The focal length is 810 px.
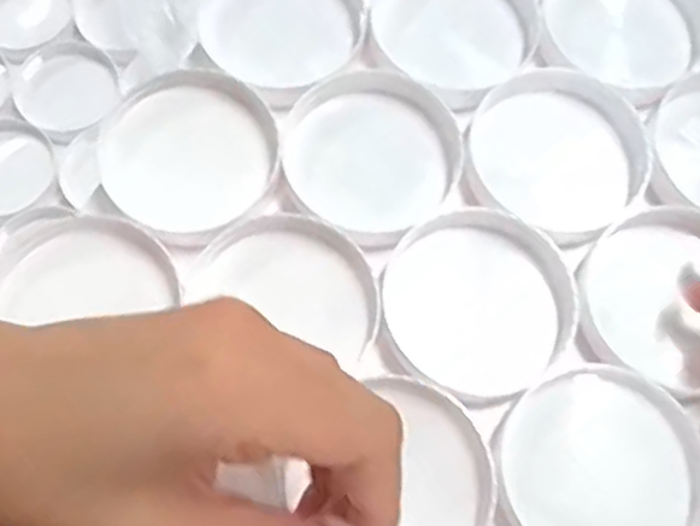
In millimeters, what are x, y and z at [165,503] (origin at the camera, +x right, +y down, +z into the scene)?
(-47, 61, 204)

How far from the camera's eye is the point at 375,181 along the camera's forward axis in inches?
14.12

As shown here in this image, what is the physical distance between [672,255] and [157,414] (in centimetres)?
24.6

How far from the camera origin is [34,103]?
0.60m

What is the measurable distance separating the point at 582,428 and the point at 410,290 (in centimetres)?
8.8

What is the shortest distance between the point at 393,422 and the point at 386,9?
242 millimetres

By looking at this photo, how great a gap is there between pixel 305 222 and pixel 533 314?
0.10m

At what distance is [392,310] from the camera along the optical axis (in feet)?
1.11

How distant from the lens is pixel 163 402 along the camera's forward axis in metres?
0.19

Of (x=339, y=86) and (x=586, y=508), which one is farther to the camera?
(x=339, y=86)

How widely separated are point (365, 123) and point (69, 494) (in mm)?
219

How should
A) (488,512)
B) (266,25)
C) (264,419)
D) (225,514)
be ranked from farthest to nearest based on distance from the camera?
1. (266,25)
2. (488,512)
3. (225,514)
4. (264,419)

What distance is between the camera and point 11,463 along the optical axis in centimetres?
20.0

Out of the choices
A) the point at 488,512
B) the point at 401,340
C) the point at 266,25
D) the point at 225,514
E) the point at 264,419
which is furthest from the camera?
the point at 266,25

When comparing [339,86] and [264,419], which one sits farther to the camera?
[339,86]

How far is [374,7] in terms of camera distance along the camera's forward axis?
38.6 centimetres

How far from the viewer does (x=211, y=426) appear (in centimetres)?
18.6

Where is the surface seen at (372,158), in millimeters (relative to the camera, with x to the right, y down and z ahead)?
(10, -47, 362)

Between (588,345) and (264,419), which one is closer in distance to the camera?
(264,419)

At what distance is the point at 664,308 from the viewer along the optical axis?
1.126 ft

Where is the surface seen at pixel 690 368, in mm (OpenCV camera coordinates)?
(134, 41, 320)

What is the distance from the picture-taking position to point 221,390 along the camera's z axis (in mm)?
185

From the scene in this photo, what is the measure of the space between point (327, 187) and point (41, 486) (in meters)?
0.19
